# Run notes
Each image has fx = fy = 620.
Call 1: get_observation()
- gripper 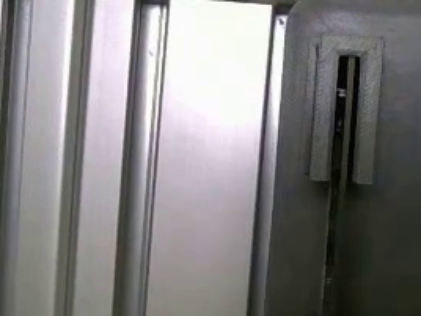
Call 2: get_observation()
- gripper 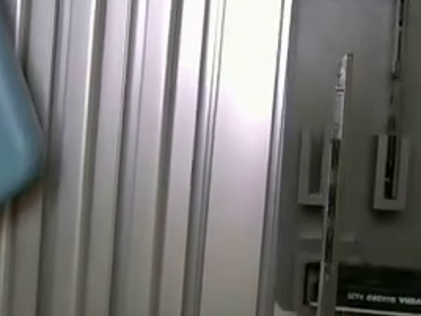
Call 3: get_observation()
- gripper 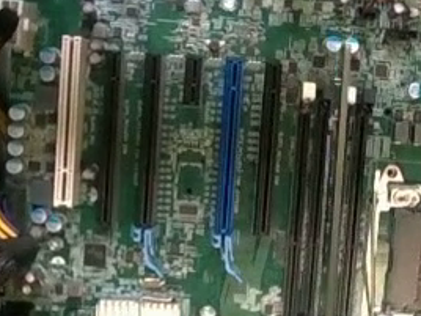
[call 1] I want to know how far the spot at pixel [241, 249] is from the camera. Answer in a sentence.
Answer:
The camera is 7.0 inches from the spot at pixel [241, 249].
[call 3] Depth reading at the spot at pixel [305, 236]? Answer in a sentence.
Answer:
It's roughly 12.8 inches from the lens.
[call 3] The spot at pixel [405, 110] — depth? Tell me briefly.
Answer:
Roughly 12.7 inches.
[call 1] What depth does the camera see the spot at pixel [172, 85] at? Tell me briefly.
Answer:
Around 7.1 inches.
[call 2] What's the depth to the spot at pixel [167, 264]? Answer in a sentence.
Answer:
The spot at pixel [167, 264] sits about 12.9 inches away.
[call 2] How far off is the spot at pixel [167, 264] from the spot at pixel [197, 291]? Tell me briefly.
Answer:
0.8 inches or so.
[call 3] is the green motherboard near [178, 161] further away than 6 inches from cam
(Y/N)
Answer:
Y.
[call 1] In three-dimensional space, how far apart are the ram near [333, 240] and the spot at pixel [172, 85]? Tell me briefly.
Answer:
Roughly 2.5 inches.
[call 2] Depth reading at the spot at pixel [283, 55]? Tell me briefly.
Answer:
Close to 12.5 inches.
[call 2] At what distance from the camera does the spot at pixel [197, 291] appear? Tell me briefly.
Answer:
Roughly 12.9 inches.
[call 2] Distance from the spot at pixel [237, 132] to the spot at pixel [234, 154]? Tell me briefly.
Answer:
Looks like 0.5 inches.
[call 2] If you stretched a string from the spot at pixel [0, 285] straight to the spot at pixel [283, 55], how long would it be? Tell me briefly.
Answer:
roughly 7.6 inches
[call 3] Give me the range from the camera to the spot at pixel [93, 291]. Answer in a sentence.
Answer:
I'd say 13.2 inches.
